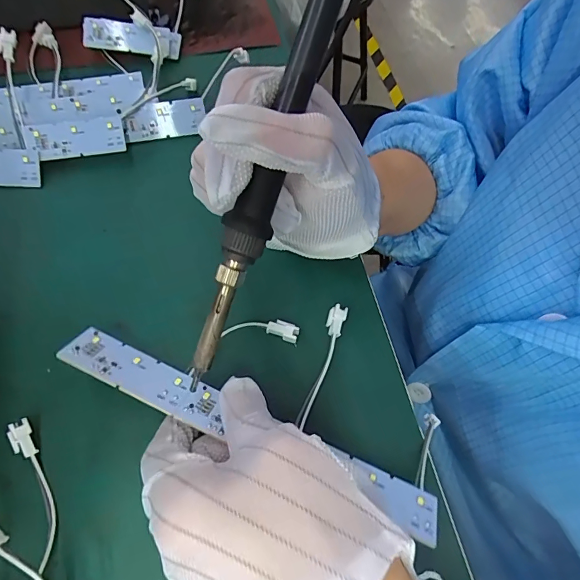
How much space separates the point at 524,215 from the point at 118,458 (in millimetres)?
254

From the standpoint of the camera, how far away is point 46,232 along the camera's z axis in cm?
27.3

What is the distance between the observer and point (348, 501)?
13.6 cm

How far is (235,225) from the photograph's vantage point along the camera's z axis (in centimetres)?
17.2

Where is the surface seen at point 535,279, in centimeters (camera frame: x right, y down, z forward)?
(13.0, -0.6, 21.5)

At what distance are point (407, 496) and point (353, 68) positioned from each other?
1376 millimetres

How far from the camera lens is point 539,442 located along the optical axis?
0.711 feet

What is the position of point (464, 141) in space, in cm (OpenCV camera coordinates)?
(11.7, -9.9, 27.0)

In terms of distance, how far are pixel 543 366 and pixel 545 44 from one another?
7.45 inches

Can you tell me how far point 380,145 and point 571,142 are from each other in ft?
0.44

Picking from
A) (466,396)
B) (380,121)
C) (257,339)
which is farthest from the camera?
(380,121)

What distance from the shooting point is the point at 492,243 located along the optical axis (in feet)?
0.77

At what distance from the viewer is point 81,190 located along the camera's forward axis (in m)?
0.28

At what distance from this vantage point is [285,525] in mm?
130

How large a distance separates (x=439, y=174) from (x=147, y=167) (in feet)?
0.68

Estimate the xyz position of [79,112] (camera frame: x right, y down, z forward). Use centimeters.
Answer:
(-15.0, -12.7, 29.1)

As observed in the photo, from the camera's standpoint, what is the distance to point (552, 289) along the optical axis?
0.691ft

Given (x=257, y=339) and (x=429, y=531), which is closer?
(x=429, y=531)

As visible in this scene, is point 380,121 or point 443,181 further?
point 380,121

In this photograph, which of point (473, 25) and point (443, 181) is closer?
point (443, 181)

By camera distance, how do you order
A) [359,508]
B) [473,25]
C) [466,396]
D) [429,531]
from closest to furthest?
[359,508]
[429,531]
[466,396]
[473,25]

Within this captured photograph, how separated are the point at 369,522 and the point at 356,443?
9.3cm

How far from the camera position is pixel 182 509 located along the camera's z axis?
141mm
